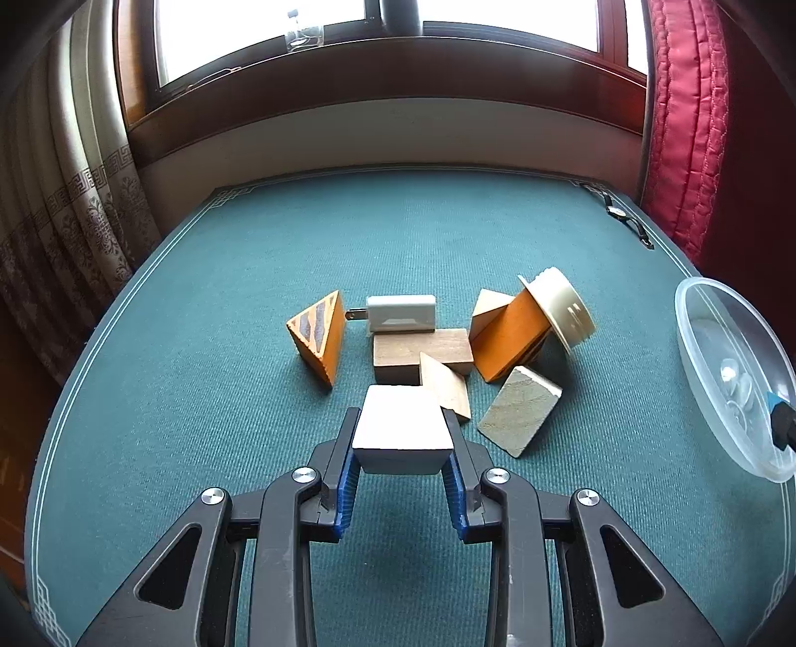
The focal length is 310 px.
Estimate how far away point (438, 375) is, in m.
0.165
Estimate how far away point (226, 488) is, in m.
0.140
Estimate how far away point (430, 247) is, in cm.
28.3
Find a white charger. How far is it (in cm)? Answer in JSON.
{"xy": [404, 313], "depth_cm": 18.9}
